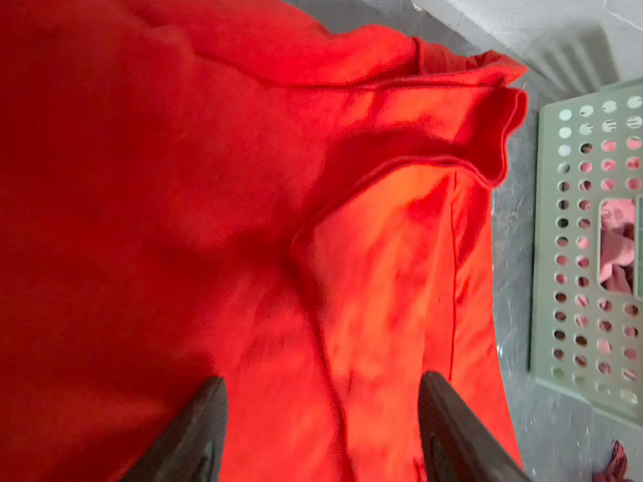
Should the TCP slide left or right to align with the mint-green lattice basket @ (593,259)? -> right
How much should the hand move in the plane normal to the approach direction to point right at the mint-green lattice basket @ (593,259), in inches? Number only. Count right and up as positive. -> [8.5, -2.5]
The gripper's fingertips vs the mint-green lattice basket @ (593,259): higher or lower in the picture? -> lower
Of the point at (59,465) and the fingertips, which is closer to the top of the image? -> the fingertips
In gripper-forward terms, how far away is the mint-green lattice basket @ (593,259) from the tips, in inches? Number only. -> 6.1
